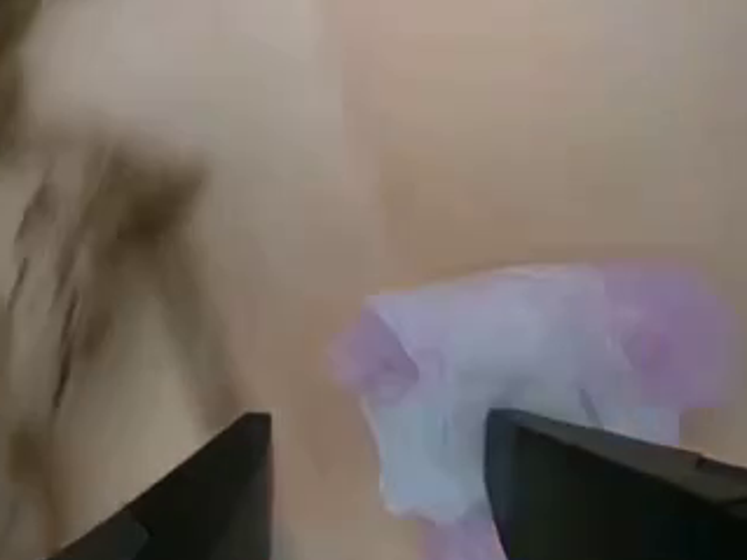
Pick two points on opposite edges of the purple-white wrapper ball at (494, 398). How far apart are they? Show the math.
Real span ≈ 5.8 cm
Endpoints: (389, 505), (629, 264)
Span in pixels = sqrt((629 - 389)^2 + (505 - 264)^2) = 340 px
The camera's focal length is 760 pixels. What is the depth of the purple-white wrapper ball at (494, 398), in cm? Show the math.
Depth = focal length * real span / span in pixels = 760 * 5.8 / 340 = 13.0 cm
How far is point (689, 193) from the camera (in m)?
0.126
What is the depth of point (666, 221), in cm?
12.7
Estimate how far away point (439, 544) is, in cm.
13.7
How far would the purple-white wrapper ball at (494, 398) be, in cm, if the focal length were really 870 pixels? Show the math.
Depth = focal length * real span / span in pixels = 870 * 5.8 / 340 = 14.8 cm
